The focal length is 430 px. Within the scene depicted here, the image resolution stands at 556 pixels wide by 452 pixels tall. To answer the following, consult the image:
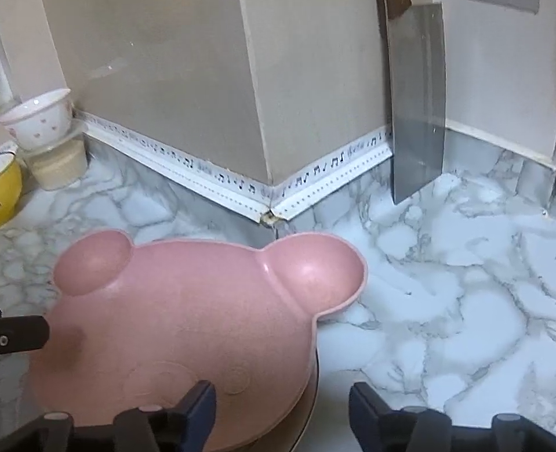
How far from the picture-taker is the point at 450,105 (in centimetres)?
43.1

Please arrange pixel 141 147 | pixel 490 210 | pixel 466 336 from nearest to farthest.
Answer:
pixel 466 336, pixel 490 210, pixel 141 147

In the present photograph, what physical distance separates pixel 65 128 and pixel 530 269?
0.57m

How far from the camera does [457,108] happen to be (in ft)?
1.40

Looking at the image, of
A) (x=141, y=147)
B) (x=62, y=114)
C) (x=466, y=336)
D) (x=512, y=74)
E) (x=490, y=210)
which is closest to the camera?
(x=466, y=336)

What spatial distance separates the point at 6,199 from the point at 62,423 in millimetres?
518

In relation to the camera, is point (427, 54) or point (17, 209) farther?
point (17, 209)

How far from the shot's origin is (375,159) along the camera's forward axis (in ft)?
1.27

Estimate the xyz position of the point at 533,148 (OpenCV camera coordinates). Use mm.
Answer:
(255, -87, 378)

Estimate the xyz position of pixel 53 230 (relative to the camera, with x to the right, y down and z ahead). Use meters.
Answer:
(-0.271, -0.003, 0.474)

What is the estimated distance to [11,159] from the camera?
1.626ft

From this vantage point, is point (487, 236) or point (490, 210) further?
point (490, 210)

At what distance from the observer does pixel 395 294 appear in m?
0.32

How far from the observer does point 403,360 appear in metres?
0.27

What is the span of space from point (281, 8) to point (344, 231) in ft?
0.66

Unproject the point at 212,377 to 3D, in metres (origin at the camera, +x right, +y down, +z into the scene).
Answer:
(-0.041, 0.092, 0.253)

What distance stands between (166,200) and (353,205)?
0.20 m

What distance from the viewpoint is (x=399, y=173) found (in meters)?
0.41

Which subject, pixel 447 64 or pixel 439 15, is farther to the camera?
pixel 447 64

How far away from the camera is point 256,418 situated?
206mm

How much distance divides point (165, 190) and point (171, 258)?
6.33 inches

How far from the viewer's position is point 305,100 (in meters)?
0.32

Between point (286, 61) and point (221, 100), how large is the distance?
59 millimetres
